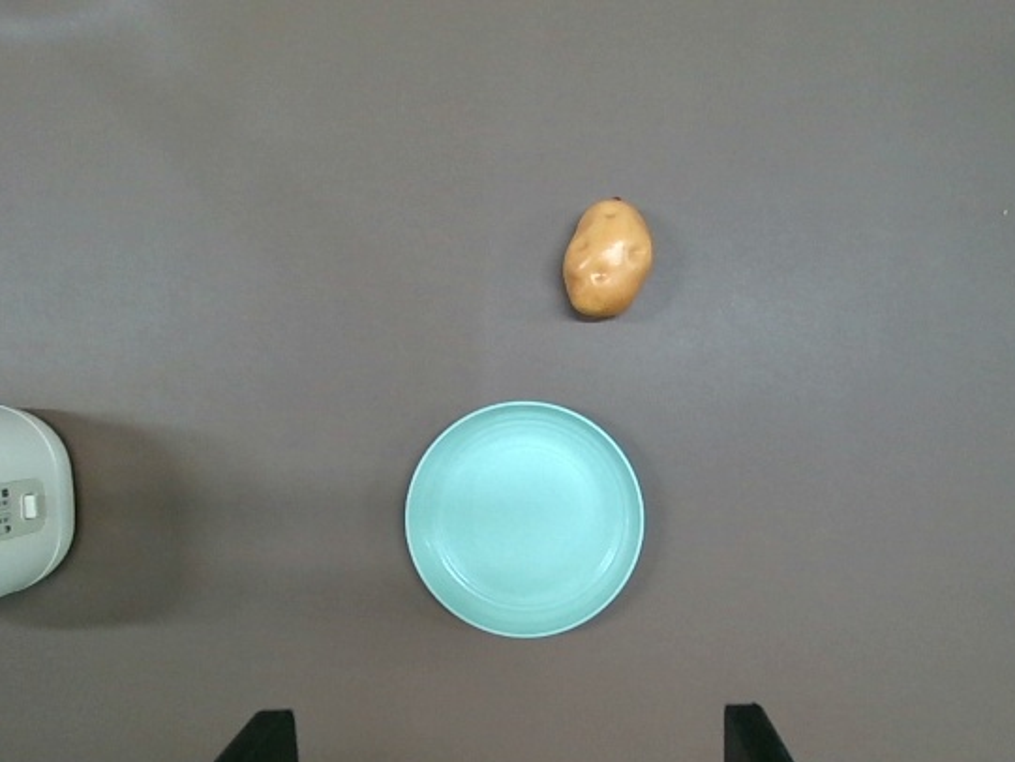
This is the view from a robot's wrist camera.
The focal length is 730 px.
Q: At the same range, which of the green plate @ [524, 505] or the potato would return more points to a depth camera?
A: The green plate
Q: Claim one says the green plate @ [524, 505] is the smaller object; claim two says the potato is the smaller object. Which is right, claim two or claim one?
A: Claim two
